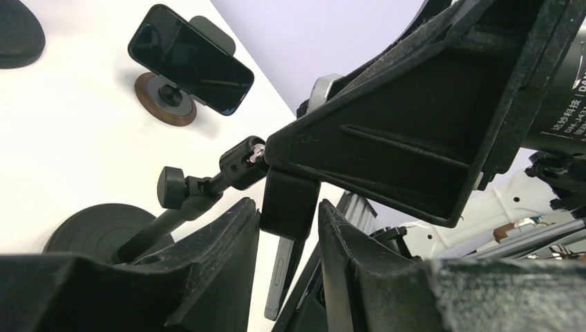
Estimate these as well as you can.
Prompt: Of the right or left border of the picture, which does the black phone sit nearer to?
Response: left

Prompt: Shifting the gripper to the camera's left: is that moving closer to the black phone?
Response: yes

